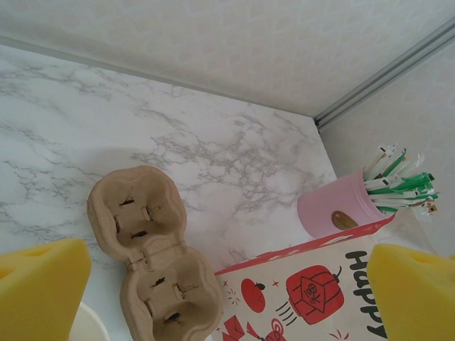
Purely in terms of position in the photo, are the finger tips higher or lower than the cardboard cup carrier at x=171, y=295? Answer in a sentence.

In the photo, the finger tips appear higher than the cardboard cup carrier at x=171, y=295.

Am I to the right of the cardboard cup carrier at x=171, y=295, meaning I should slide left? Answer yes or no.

yes

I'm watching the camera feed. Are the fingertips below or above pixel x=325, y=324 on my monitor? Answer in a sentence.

In the camera image, the fingertips are above pixel x=325, y=324.

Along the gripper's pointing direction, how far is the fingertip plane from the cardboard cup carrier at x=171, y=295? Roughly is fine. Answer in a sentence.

The forward offset of the cardboard cup carrier at x=171, y=295 from the gripper's fingertips along the gripper's pointing direction is 0.15 m.

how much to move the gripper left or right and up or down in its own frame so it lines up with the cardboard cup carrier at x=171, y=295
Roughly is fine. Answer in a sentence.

To center the cardboard cup carrier at x=171, y=295 on the tool axis, the gripper moves 0.07 m left and 0.23 m down.

